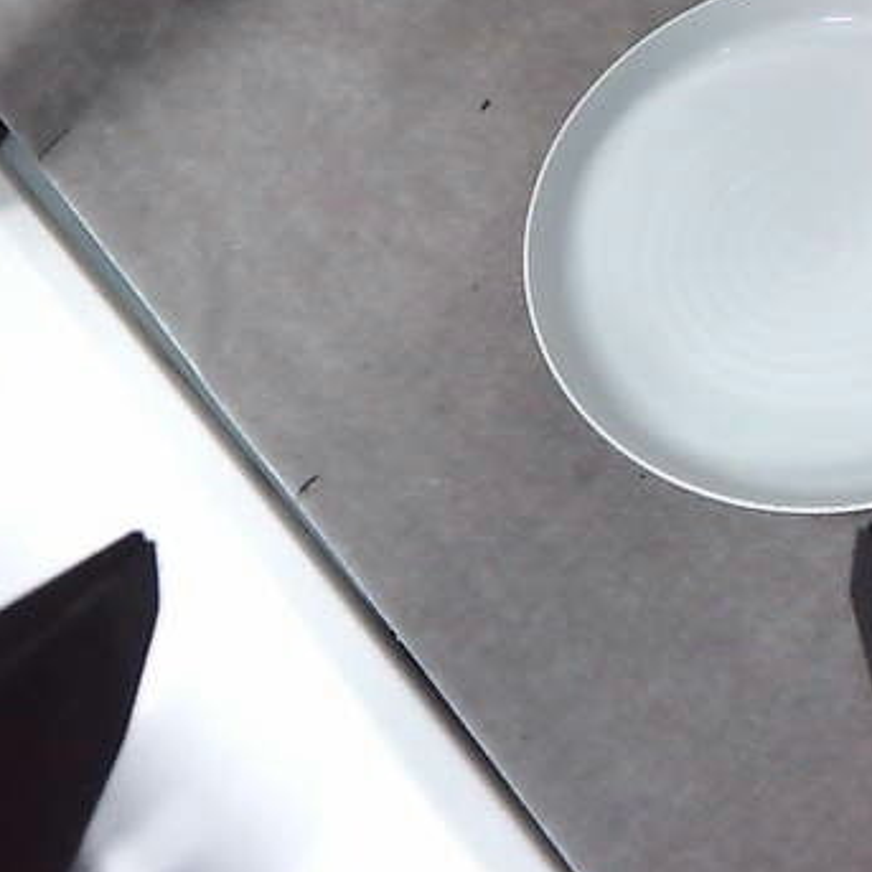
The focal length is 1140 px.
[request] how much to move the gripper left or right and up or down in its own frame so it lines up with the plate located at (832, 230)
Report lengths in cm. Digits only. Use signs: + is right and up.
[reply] +10.4, -4.3
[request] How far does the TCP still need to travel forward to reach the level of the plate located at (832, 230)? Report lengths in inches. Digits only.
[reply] 9.7
